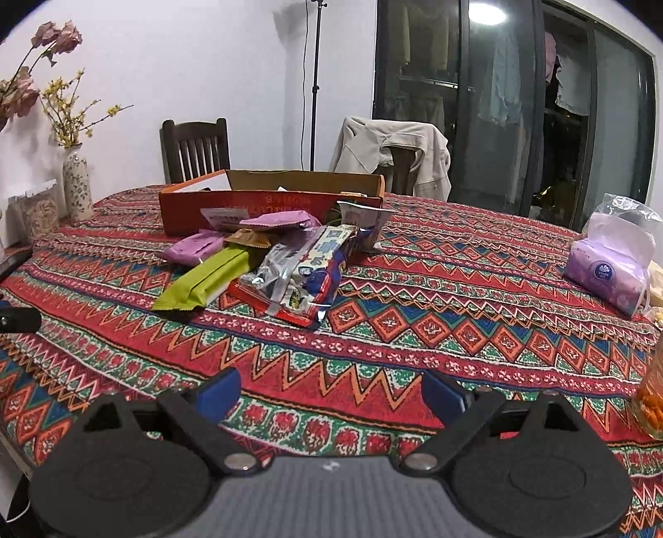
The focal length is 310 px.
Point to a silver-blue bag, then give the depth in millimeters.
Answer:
[306,269], 261 millimeters

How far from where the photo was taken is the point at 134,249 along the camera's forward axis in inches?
14.72

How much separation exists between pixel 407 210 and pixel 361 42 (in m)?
1.709

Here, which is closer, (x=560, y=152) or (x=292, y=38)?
(x=292, y=38)

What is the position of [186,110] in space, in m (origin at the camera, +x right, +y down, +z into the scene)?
(-0.572, -0.736, 0.941)

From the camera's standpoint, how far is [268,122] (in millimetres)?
1613

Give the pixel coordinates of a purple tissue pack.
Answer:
(609, 269)

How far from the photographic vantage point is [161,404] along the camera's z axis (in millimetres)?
75

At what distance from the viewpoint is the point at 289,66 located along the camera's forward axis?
1.600 metres

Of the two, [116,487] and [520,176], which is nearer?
[116,487]

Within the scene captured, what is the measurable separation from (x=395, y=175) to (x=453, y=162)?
34.58 inches

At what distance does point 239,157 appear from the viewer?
1421 mm

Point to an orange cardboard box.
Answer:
(248, 207)

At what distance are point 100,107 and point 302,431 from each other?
3.271 ft

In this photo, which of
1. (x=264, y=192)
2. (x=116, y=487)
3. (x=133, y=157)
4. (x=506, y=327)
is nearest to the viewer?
(x=116, y=487)

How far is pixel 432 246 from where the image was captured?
16.12 inches

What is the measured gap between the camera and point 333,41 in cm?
145.5

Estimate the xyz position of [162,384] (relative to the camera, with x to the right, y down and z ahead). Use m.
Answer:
(-0.112, 0.057, 0.175)

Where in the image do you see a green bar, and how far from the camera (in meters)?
[203,281], 0.261 meters

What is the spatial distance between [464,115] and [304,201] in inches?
75.12

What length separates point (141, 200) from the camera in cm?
66.1
